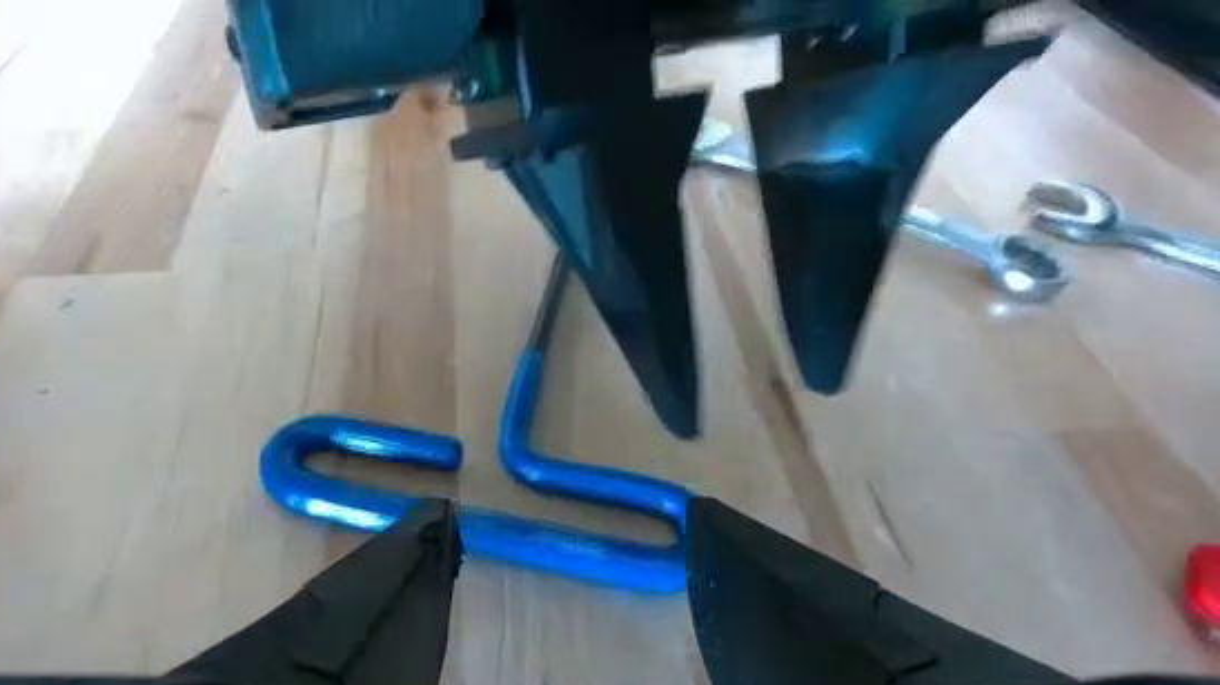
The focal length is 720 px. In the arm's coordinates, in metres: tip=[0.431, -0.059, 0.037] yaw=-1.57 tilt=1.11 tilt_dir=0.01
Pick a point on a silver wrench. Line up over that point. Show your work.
Silver wrench: pixel (1025, 267)
Spot straight below the gripper: (567, 658)
Gap right in the image: about 0.144 m
Gap up in the image: about 0.118 m
Image right, in the arm's axes = (cos(yaw), sin(yaw)) = (cos(-1.57), sin(-1.57)) = (0.001, -1.000)
Image up, in the arm's axes = (-sin(yaw), cos(yaw)) = (1.000, 0.001)
Move = gap right * image right + gap up * image up = 0.144 * (0.001, -1.000) + 0.118 * (1.000, 0.001) = (0.118, -0.144) m
New position = tip + move = (0.431, -0.059) + (0.118, -0.144) = (0.549, -0.203) m
Distance to move = sqrt(0.118^2 + (-0.144)^2) = 0.186 m
Lined up to begin with (within 0.02 m)? 0.186 >= 0.02, so no
